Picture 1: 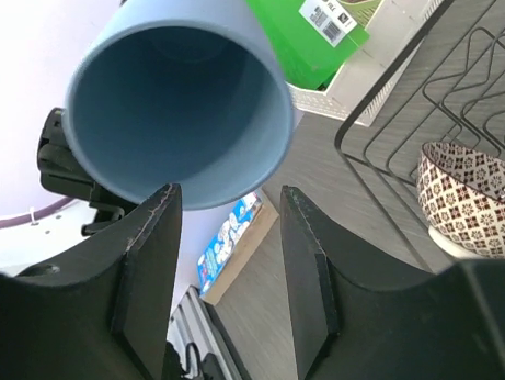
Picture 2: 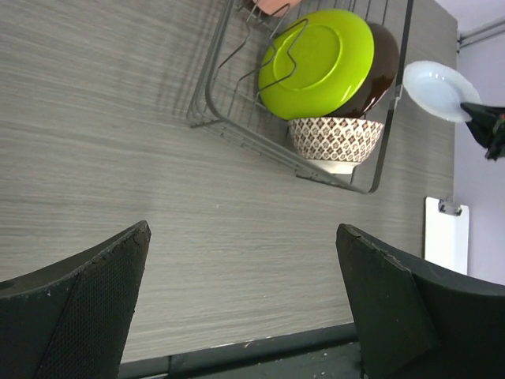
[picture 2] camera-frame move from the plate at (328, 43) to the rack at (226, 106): 5 in to the left, 3 in down and 2 in forward
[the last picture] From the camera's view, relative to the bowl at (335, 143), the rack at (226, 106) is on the left.
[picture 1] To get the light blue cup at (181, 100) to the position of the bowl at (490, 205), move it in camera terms 7 in to the right, 2 in down and 2 in forward.
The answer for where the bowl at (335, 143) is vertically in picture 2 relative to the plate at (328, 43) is down.
